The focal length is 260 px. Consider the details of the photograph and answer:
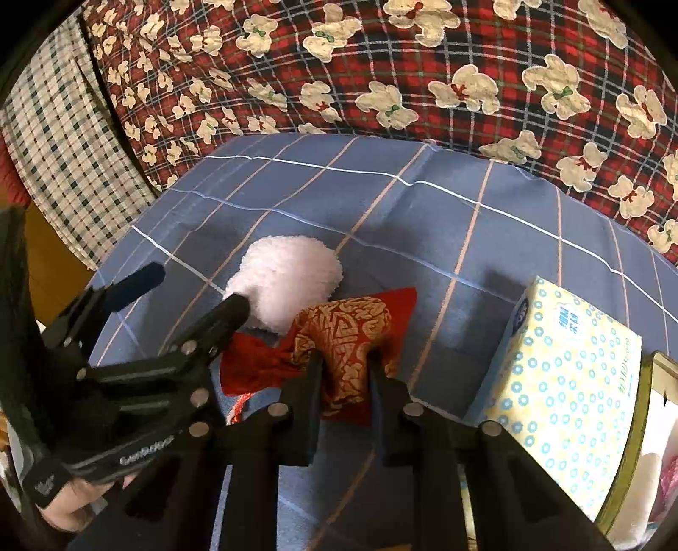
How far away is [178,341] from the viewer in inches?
3.77

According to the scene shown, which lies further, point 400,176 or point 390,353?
point 400,176

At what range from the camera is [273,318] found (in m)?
0.151

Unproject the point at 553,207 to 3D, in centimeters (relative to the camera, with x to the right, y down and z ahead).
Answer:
(21.9, -8.8, 19.4)

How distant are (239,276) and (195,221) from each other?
16.5 cm

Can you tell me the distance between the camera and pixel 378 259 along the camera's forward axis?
191mm

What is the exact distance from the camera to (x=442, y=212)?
0.209m

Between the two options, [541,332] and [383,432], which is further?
[541,332]

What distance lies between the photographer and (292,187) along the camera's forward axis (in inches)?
10.51

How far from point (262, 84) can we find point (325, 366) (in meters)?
0.394

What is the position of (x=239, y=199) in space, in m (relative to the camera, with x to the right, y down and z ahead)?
(-0.119, -0.107, 0.273)

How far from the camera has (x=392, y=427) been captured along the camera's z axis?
7.1cm

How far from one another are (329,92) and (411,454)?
0.359 metres

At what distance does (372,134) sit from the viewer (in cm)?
29.9

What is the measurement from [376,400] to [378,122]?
31.6 cm

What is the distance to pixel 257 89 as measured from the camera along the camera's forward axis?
0.292m

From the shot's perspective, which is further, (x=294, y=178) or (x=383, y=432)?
(x=294, y=178)
